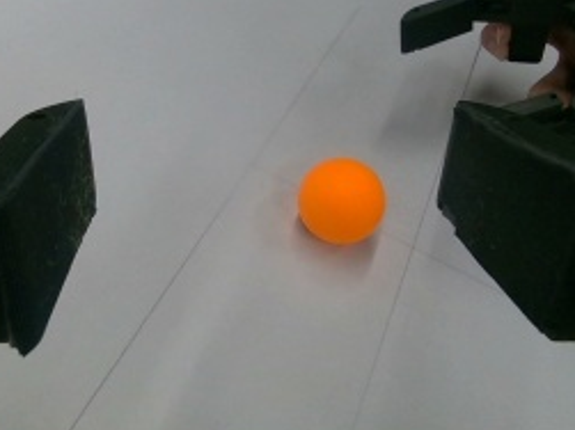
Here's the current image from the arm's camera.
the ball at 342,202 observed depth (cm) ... 21.7
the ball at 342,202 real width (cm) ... 3.9
